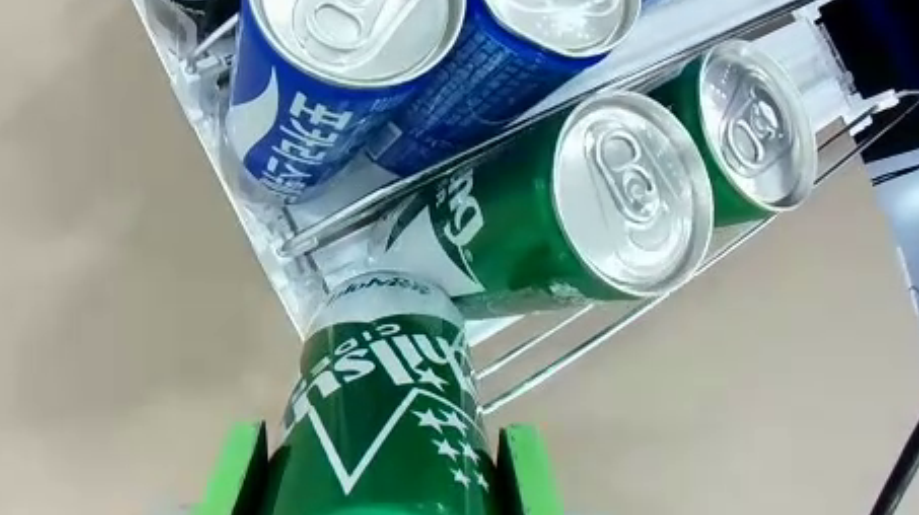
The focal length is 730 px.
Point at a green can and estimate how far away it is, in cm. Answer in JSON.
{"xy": [593, 207], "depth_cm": 17.2}
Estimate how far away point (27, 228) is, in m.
0.271
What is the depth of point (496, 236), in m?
0.203
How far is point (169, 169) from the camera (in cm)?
28.8
